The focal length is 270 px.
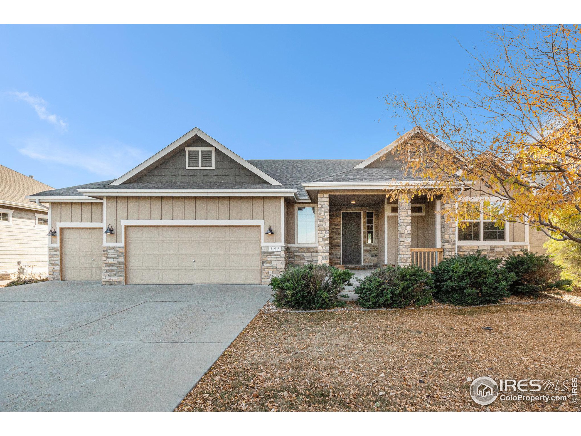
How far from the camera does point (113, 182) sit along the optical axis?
8.82m

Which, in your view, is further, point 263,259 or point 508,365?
point 263,259

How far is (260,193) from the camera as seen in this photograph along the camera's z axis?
832cm

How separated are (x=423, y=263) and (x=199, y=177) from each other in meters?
7.75

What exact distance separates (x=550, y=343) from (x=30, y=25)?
461 inches

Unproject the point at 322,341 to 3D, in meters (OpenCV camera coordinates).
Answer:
(0.46, 1.80, 3.91)

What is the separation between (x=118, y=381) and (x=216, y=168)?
24.4 feet

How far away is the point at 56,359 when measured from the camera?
3.35 meters

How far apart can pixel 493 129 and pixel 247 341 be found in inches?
200

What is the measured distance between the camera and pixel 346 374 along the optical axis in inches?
114

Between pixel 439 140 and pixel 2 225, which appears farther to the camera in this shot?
pixel 2 225

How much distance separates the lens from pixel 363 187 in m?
7.81

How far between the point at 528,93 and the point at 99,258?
1203 centimetres

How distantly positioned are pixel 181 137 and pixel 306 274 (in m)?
6.45

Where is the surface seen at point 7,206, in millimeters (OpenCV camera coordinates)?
(-11636, -490, 11000)

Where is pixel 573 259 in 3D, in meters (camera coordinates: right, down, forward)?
(7.94, 1.16, 7.50)

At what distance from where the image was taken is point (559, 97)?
3648 mm

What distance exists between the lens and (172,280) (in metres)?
8.65

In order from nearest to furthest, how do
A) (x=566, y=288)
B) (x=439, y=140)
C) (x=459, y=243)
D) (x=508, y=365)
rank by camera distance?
(x=508, y=365), (x=439, y=140), (x=566, y=288), (x=459, y=243)

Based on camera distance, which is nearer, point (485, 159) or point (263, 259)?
point (485, 159)

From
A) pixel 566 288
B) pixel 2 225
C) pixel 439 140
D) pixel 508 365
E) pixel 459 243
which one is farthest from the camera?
pixel 2 225

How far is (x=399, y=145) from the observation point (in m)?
5.32

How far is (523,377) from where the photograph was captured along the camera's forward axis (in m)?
2.85
